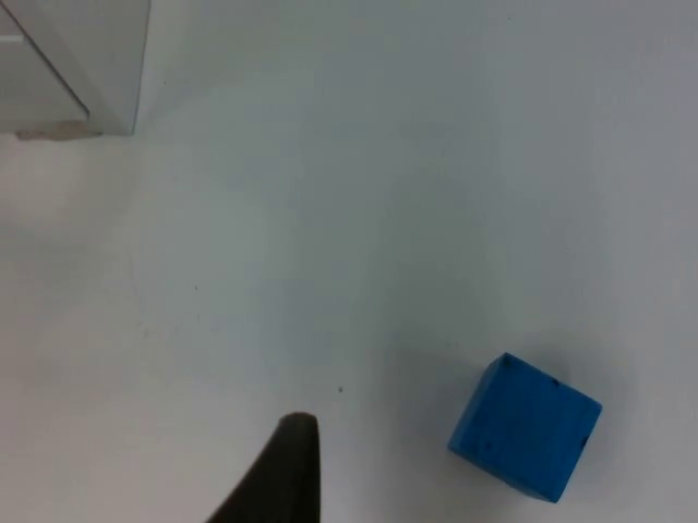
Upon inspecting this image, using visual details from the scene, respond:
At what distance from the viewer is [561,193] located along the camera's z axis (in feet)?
1.272

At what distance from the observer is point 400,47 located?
42.0 centimetres

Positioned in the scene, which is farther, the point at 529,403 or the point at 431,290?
the point at 431,290

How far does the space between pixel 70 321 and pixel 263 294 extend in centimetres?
10.9

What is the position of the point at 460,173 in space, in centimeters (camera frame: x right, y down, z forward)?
(6.7, -6.3, 39.4)

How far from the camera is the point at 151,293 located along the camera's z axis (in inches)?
14.93

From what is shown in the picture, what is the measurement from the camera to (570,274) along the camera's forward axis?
374 mm

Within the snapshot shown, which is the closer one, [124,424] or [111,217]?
[124,424]

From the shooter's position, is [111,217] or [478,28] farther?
[478,28]

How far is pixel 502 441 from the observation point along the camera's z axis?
0.299 meters

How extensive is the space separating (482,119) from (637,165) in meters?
0.093

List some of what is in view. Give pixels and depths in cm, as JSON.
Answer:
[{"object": "blue block", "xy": [525, 428], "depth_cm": 30.0}]

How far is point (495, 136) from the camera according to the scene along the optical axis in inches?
15.74

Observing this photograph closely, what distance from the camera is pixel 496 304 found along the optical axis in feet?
1.213

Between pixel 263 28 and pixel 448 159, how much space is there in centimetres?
14.8

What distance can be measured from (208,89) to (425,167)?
144mm

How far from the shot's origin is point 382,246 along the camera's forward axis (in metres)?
0.382

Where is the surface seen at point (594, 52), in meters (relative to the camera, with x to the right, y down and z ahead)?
(0.152, -0.141, 0.414)
